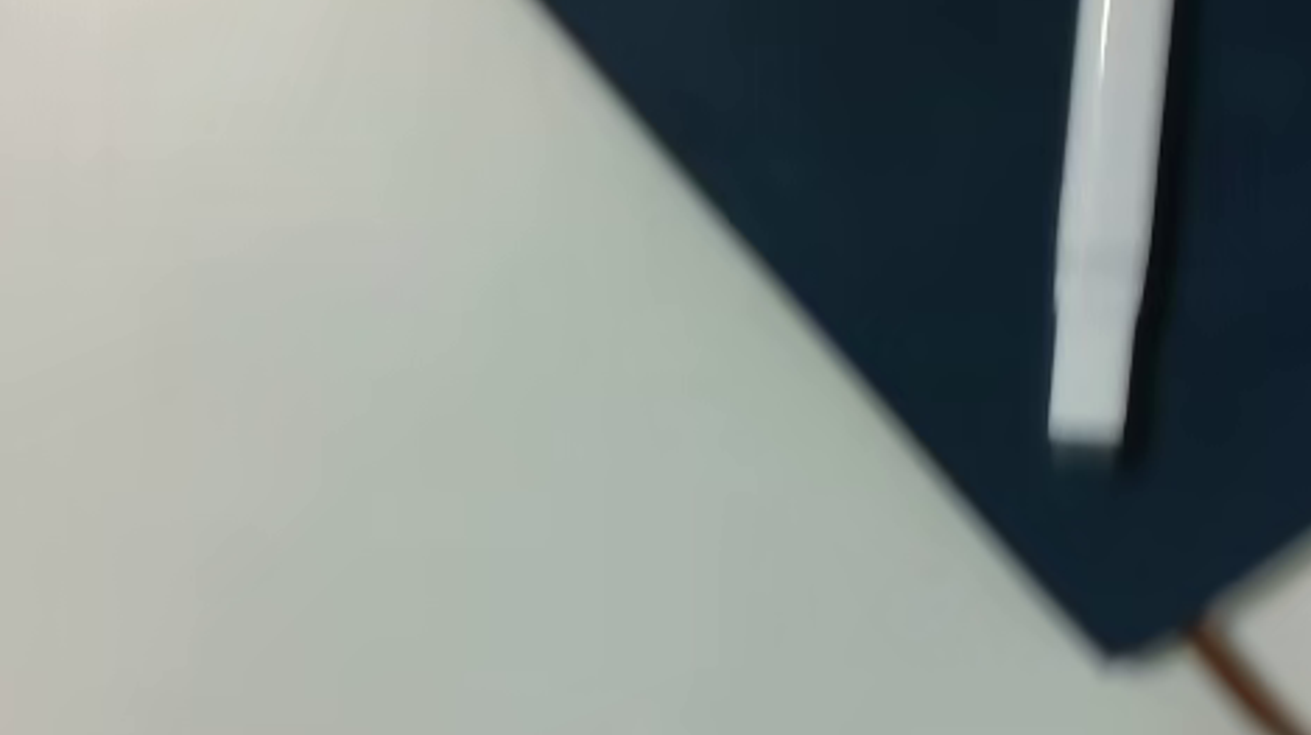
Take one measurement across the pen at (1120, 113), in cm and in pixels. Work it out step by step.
Real size ~ 1.6 cm
Opposite edges: (1070, 109), (1162, 118)
Size in pixels = sqrt((1162 - 1070)**2 + (118 - 109)**2) = 92 px
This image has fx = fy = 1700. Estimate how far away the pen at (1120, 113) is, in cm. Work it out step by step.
Depth = focal length * real size / size in pixels = 1700 * 1.6 / 92 = 29.6 cm
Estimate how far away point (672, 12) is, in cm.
32.1
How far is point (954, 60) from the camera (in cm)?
31.6
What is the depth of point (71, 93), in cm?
34.8
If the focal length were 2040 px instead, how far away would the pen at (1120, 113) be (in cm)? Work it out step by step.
Depth = focal length * real size / size in pixels = 2040 * 1.6 / 92 = 35.5 cm
